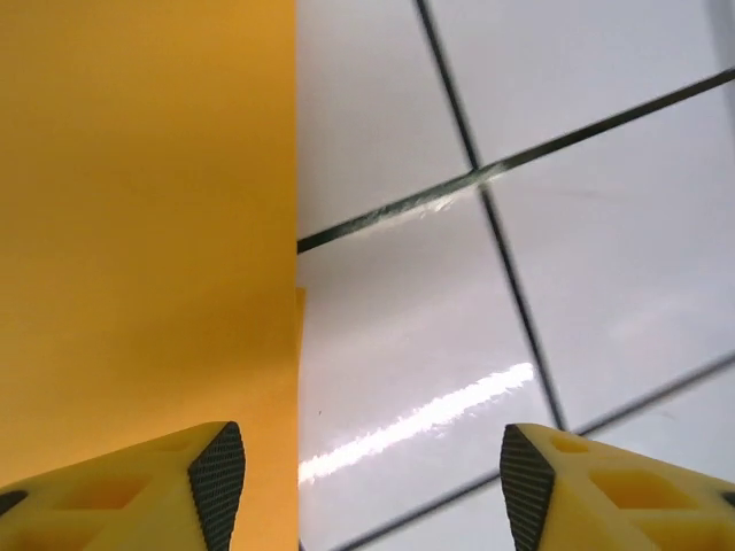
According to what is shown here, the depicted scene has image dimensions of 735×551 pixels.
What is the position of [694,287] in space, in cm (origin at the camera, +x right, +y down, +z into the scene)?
(11.9, 0.3, 16.3)

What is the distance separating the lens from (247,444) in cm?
14.1

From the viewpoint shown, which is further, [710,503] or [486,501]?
[486,501]

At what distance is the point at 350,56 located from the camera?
13.3 centimetres

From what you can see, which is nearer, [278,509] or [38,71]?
[38,71]

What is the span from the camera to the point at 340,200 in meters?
0.14

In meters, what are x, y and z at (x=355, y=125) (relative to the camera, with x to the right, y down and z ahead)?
(-0.003, -0.046, 0.136)

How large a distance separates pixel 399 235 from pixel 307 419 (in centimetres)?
6.5

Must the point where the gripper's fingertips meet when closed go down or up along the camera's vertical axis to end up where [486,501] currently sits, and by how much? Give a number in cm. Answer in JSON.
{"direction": "down", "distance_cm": 4.5}

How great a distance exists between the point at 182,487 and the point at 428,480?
0.354 ft

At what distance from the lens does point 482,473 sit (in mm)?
158

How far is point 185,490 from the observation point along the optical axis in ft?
0.22

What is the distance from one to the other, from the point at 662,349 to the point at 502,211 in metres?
0.08

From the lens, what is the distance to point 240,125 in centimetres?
13.0

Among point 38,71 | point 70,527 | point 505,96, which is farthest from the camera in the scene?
point 505,96

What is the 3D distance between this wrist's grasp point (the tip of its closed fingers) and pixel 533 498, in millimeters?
32

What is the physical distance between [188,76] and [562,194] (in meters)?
0.12

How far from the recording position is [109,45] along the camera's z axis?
12.1 centimetres

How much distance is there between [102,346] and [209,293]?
1.33 inches

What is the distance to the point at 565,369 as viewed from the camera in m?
0.16

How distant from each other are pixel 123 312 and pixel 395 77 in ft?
0.35

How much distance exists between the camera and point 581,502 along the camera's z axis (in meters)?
0.06

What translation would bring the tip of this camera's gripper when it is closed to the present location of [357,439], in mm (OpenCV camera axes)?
(-4, 18, 55)

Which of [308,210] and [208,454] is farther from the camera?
[308,210]

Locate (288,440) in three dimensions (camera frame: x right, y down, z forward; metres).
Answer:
(-0.024, 0.051, 0.144)

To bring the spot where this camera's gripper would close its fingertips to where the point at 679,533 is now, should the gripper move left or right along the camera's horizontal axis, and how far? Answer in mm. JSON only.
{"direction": "right", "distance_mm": 38}

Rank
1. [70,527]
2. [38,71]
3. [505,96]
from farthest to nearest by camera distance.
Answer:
[505,96] > [38,71] > [70,527]
